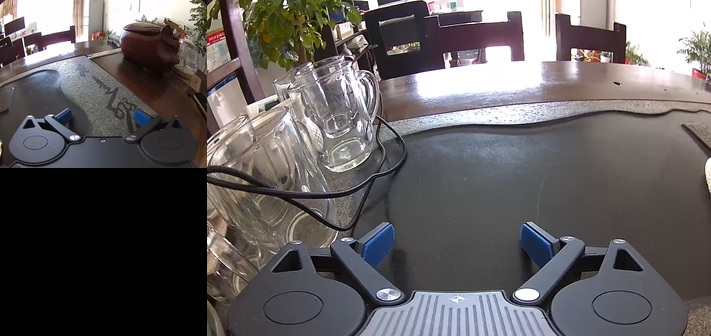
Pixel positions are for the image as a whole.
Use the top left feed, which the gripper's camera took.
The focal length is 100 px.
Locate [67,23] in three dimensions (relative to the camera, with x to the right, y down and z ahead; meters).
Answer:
(-1.268, -2.207, 2.720)

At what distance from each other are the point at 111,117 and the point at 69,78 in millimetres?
144

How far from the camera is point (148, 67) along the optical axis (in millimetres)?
258

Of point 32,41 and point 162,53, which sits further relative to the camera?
point 32,41

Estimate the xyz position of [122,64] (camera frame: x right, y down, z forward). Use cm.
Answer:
(6.3, -7.1, 30.7)

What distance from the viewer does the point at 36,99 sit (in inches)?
6.65

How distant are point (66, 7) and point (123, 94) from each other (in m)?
3.689

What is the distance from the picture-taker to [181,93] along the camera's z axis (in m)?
0.203

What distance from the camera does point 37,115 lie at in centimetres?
13.9

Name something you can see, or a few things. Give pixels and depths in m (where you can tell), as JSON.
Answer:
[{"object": "phone", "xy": [201, 102]}, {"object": "brown pig-shaped pot", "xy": [149, 46], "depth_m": 0.212}, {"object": "glass kettle", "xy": [189, 58]}]

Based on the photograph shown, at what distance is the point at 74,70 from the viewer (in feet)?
0.867

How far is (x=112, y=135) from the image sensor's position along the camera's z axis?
124 mm

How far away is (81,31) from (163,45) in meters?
3.656

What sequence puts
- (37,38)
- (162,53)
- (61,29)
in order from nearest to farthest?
(162,53), (37,38), (61,29)

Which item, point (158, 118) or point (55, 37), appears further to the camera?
point (55, 37)

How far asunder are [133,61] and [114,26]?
9.472 feet

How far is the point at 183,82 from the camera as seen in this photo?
0.246m

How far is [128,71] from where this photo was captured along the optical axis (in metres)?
0.267
